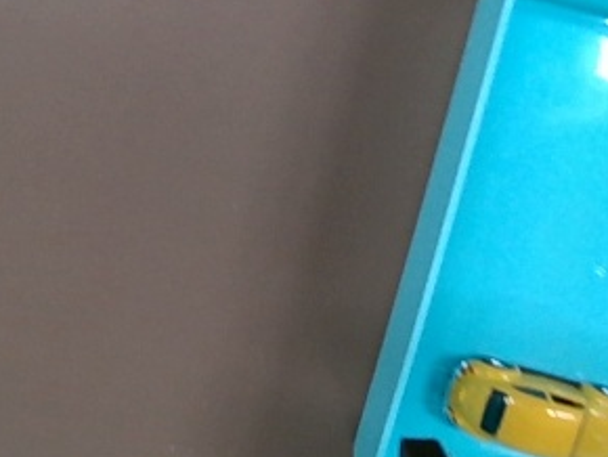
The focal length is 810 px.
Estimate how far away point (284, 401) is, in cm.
50.3
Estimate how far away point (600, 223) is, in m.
0.473
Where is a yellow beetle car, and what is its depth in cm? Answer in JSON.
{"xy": [548, 418], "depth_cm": 45.6}
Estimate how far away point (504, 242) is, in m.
0.478
